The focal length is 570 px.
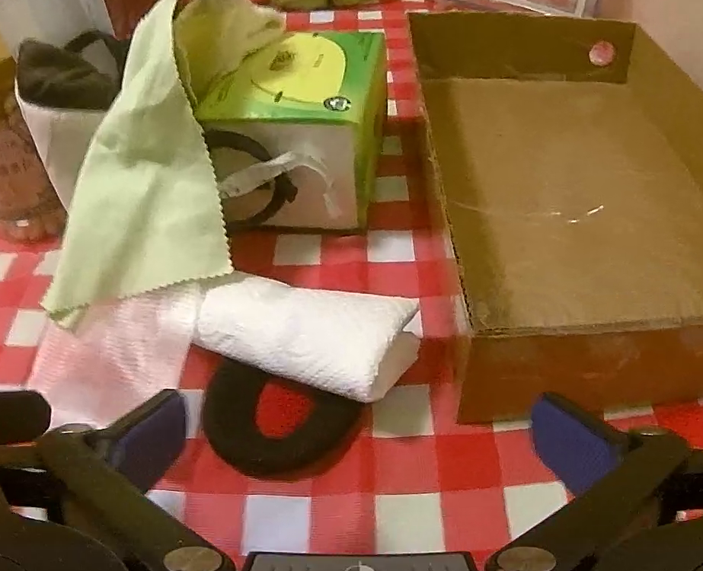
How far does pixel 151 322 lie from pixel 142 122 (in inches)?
3.93

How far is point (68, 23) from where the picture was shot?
30.6cm

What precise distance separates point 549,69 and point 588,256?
9.16 inches

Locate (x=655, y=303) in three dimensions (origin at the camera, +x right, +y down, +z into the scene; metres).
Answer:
(0.176, 0.012, 0.297)

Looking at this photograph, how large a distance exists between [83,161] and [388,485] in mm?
236

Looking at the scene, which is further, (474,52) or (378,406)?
(474,52)

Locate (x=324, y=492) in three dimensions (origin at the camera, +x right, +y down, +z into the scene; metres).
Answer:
(-0.012, 0.089, 0.234)

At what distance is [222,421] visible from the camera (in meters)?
0.251

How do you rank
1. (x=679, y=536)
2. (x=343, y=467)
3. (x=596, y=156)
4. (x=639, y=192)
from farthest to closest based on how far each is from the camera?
(x=596, y=156) > (x=639, y=192) > (x=343, y=467) > (x=679, y=536)

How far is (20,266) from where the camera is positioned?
34.6cm

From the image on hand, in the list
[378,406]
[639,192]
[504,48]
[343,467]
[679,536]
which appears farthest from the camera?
[504,48]

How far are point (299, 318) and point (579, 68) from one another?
382 mm

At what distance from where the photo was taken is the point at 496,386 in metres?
0.233

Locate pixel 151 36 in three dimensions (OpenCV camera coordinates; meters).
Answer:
(-0.106, -0.130, 0.267)

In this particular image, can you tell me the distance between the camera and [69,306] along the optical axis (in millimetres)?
257

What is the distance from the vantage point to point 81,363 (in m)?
0.254

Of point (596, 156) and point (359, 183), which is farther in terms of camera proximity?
point (596, 156)

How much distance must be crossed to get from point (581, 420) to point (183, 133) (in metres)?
0.230

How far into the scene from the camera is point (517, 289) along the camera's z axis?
1.013 feet

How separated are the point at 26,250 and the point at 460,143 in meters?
0.327

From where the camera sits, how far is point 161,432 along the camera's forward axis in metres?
0.121

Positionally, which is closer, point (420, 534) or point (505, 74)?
point (420, 534)

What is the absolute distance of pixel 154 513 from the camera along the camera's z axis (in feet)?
0.238
